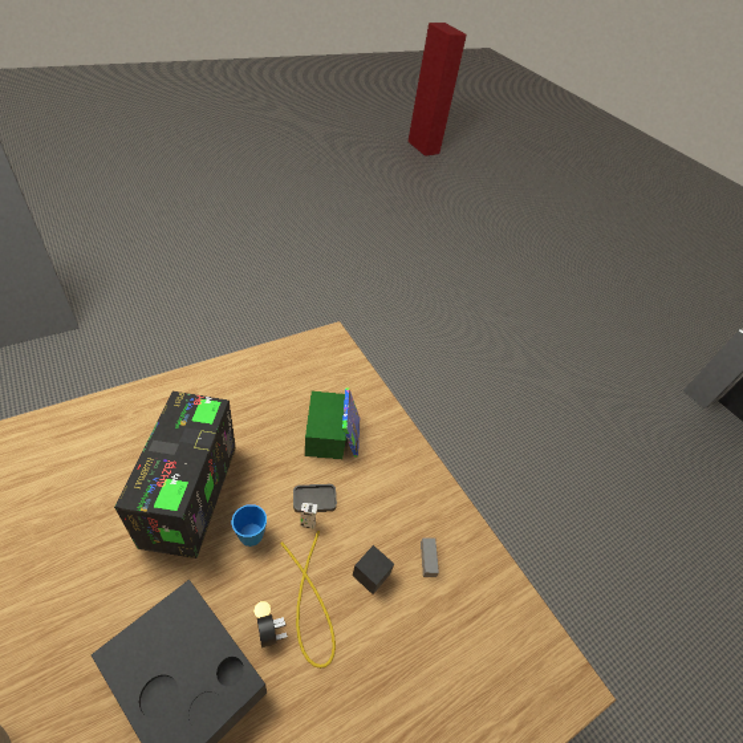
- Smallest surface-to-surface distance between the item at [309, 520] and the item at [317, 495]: 10mm
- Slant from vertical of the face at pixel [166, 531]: 0 deg
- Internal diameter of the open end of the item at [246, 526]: 51mm
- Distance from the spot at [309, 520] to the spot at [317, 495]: 69mm
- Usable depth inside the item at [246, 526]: 52mm
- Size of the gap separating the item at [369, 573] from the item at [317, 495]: 103mm
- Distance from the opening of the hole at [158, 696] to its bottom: 9mm
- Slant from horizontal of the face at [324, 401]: 0 deg
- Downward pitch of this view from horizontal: 48 deg
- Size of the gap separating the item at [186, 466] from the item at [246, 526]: 47mm
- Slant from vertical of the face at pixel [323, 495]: 89 deg
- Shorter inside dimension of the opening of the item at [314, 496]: 43mm
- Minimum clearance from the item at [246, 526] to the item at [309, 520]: 56mm
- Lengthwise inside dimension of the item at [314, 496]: 71mm
